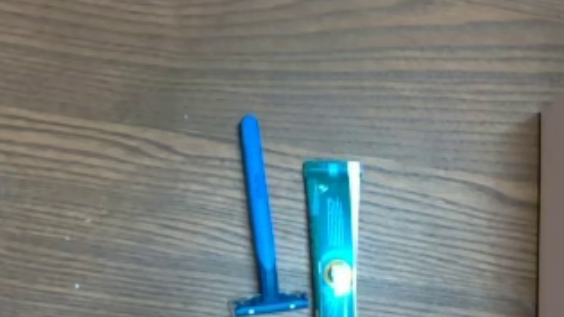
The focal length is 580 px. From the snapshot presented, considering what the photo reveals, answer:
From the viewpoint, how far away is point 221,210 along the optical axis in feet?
1.078

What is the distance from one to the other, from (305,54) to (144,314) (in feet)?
0.598

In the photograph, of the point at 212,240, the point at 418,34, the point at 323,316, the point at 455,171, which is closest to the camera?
the point at 323,316

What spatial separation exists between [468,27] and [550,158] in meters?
0.102

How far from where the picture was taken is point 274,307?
1.002 feet

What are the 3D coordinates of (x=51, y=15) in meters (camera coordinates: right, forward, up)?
(-0.140, 0.353, 0.086)

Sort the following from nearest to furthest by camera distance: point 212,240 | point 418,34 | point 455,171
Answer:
1. point 212,240
2. point 455,171
3. point 418,34

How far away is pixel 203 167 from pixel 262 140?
0.038 meters

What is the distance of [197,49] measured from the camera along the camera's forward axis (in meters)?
0.358

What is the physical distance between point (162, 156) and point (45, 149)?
0.213 feet

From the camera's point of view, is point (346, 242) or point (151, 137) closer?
point (346, 242)

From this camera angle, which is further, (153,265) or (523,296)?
(523,296)

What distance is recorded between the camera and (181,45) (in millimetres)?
358

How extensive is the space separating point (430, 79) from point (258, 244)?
0.155 meters

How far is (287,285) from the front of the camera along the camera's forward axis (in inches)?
12.61

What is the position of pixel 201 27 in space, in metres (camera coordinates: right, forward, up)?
(-0.050, 0.363, 0.080)

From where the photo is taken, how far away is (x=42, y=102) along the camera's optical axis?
1.099 ft

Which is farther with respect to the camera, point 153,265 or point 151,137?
point 151,137

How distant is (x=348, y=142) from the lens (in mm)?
352

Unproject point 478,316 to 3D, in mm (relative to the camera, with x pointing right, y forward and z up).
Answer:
(113, 329, -90)

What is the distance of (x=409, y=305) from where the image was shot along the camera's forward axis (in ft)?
1.068

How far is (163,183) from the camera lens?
32.9cm

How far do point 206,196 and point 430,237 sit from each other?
5.22 inches
